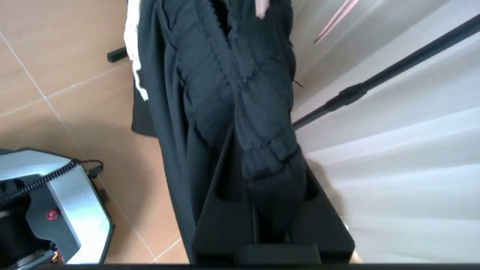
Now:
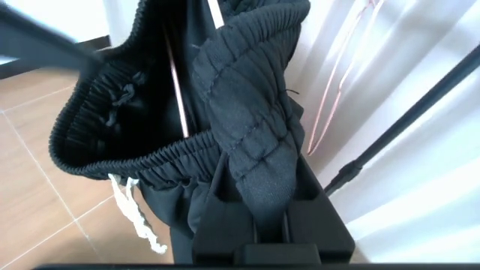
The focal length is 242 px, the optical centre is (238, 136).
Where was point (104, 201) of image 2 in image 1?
[78, 83]
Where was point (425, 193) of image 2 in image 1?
[411, 133]
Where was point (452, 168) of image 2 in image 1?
[451, 113]
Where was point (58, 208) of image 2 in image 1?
[25, 81]
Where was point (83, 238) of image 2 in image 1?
[54, 118]
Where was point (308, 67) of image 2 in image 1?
out of view
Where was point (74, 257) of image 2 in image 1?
[45, 134]
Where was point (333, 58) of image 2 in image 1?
out of view
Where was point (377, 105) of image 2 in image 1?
[403, 27]
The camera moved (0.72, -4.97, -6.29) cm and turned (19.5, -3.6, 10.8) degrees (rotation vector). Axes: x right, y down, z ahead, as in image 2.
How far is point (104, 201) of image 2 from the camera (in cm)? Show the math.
Match in image 1: (78, 83)
Lens distortion: small
With the camera's turn undone = (78, 83) rotated by (-19.5, 3.6, -10.8) degrees = (99, 195)
Disparity in y = 195 - 201 = -6 px, too small to triangulate
Estimated depth: about 119.3 cm
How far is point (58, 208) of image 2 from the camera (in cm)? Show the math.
Match in image 1: (25, 81)
Lens distortion: too large to triangulate
Estimated depth: about 109.2 cm
